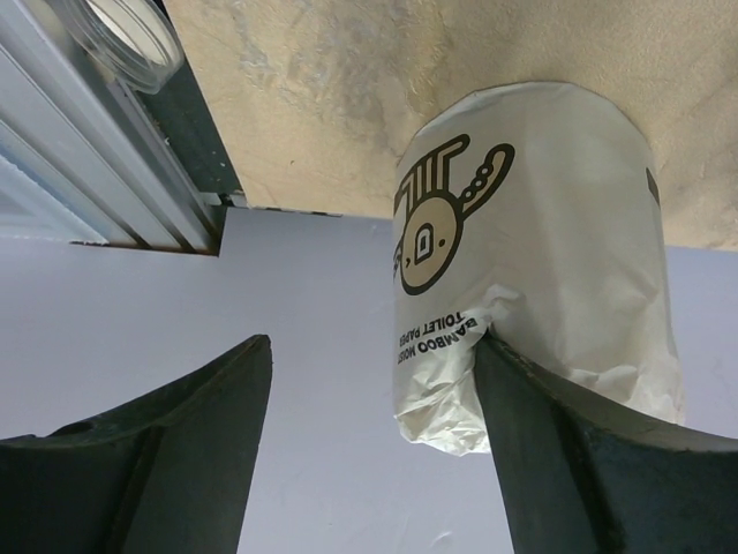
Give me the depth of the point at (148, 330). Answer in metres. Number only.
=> 0.285
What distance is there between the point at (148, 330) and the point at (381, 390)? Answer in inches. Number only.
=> 6.0
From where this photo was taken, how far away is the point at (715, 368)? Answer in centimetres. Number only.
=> 29.2
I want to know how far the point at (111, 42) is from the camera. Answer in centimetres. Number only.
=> 14.9
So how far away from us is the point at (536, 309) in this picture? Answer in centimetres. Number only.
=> 12.0
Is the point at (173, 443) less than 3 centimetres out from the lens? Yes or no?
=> No.
